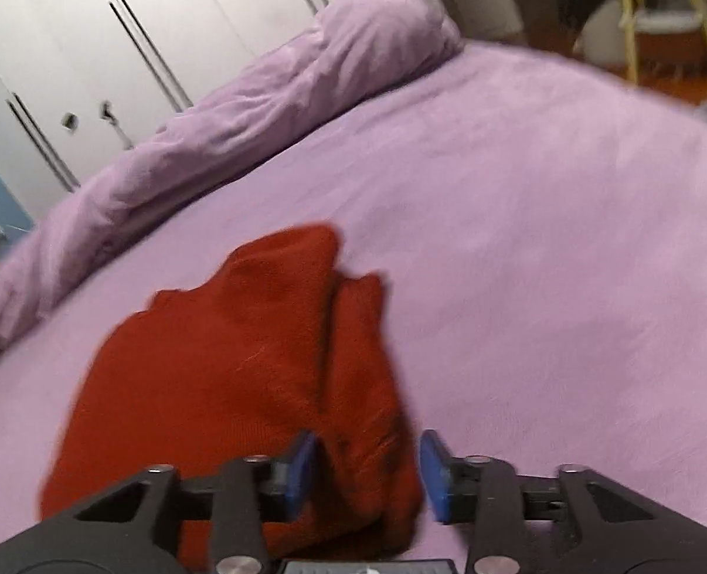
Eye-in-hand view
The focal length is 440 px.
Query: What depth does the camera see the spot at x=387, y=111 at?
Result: 58.2 cm
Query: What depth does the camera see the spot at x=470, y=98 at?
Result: 46.5 cm
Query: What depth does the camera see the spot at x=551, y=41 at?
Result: 241.3 cm
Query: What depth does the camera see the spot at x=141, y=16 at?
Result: 160.2 cm
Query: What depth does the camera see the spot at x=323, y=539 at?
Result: 12.5 cm
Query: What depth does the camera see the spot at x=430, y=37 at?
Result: 66.4 cm
